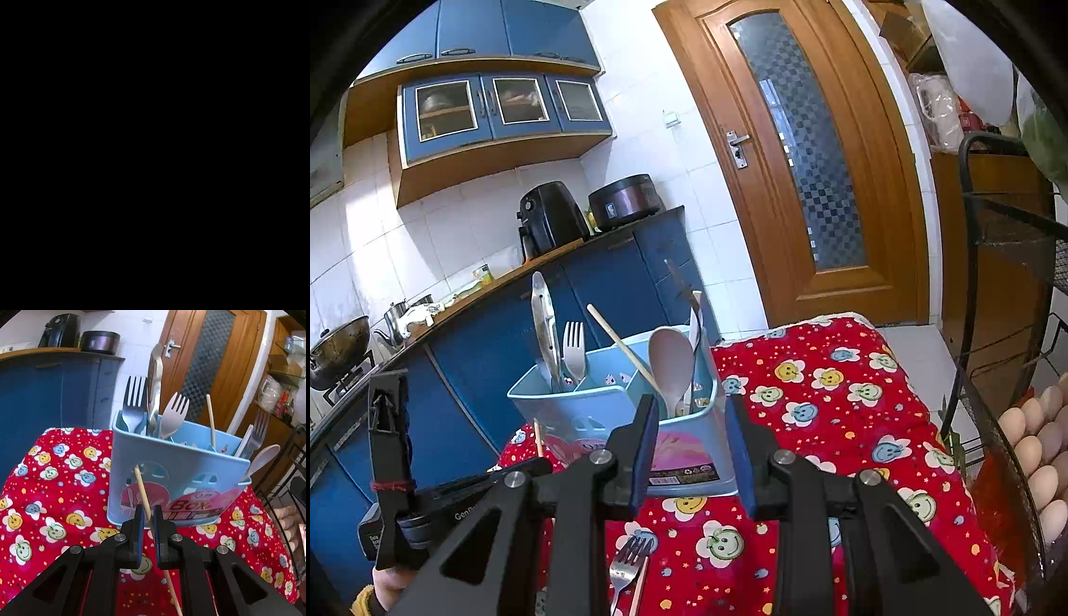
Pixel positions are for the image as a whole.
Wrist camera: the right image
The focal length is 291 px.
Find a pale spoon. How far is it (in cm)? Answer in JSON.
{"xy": [670, 360], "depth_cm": 17.3}
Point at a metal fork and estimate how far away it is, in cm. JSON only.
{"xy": [625, 559], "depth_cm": 17.6}
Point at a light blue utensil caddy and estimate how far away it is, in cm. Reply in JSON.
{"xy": [576, 413], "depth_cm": 20.3}
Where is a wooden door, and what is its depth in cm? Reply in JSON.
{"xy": [808, 190], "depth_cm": 107.4}
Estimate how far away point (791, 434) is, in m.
0.263
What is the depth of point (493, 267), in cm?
101.9
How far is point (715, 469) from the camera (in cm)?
21.4
